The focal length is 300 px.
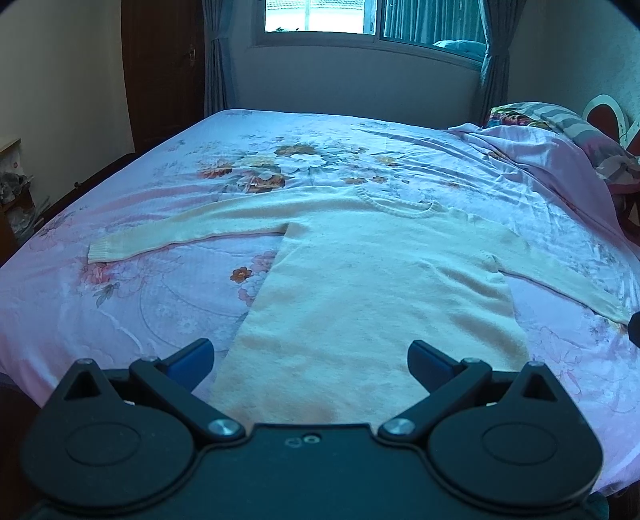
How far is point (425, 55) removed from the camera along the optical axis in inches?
60.24

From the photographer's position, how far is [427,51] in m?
1.518

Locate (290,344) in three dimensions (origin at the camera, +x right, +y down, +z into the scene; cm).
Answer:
(-2.5, 8.2, 32.6)

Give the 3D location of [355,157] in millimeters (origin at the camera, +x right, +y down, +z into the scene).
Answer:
(123, -325, 802)

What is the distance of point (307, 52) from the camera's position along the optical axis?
164.0 cm

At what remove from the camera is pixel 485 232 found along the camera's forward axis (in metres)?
0.529

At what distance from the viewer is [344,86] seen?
1.746m

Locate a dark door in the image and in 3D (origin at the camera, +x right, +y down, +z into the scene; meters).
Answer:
[160,68], at (-1.238, -1.650, 1.773)

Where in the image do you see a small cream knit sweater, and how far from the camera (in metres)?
(372, 280), 0.414 metres

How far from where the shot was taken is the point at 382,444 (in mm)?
56

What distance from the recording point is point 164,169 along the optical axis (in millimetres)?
733

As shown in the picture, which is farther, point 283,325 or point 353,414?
point 283,325

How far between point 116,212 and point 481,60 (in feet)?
7.619

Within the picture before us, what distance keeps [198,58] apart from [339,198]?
2052mm

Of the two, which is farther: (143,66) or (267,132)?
(143,66)

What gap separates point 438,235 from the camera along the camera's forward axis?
1.701ft

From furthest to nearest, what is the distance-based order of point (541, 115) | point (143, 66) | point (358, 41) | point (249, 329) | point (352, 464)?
point (143, 66) → point (358, 41) → point (541, 115) → point (249, 329) → point (352, 464)

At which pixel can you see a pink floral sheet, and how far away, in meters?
[120, 304], 0.366 meters

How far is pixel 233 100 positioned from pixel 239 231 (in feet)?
6.023

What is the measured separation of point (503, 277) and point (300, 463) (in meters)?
0.488
